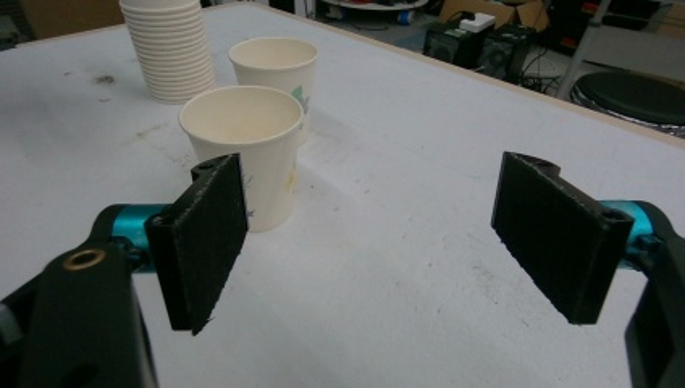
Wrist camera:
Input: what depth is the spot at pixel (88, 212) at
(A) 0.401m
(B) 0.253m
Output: B
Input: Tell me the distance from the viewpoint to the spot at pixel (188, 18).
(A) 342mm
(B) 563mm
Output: A
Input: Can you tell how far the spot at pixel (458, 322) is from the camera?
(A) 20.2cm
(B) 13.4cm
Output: A
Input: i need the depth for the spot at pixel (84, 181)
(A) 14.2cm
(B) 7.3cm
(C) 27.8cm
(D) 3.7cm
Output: C
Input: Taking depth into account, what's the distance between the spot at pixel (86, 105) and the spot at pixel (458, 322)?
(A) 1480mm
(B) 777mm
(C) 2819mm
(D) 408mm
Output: D
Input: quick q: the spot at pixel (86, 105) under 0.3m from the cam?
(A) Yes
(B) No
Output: B
